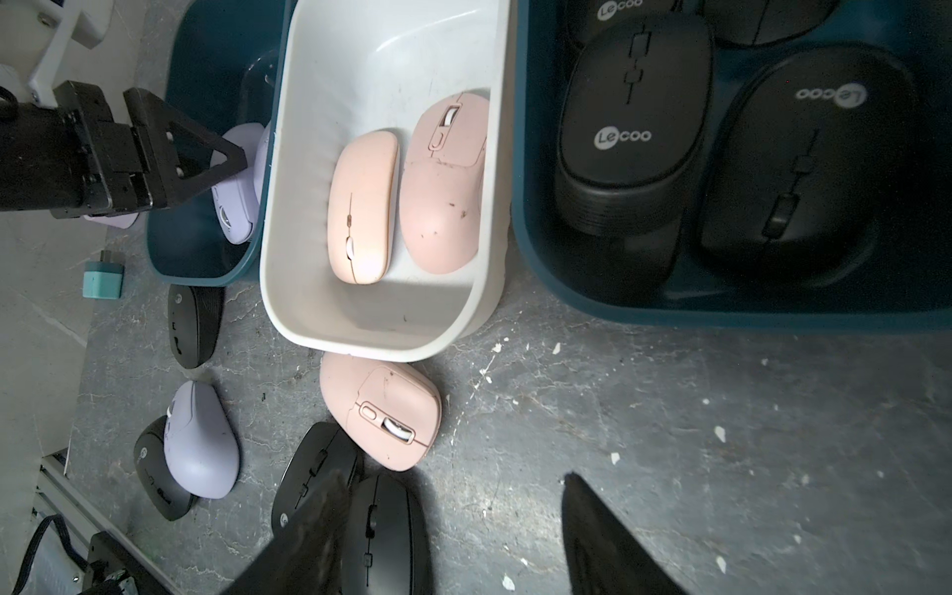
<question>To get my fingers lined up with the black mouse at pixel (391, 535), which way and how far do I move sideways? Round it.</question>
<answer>left: 4 cm</answer>
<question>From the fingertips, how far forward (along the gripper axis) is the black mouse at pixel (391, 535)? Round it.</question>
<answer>about 6 cm</answer>
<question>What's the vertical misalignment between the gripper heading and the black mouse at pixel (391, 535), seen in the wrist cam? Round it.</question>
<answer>down: 13 cm</answer>
